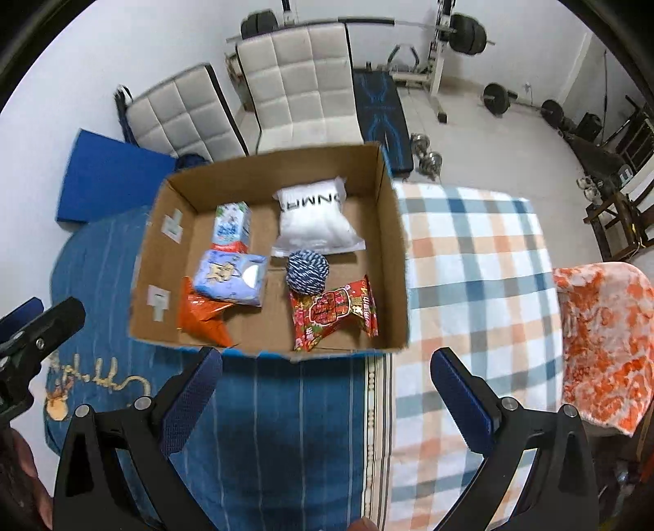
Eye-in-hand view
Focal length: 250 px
Camera distance of the spot at pixel column 477, row 366?
Options: 139 cm | 29 cm | 82 cm | 49 cm
29 cm
Identify whichever of the spot at pixel column 472, row 250 and the spot at pixel column 332, row 93 lies farther from the camera.
Options: the spot at pixel column 472, row 250 | the spot at pixel column 332, row 93
the spot at pixel column 332, row 93
Report the depth difference of the spot at pixel column 439, row 116 with respect to the spot at pixel column 503, row 433.
Options: 61 cm | 131 cm | 279 cm | 597 cm
131 cm
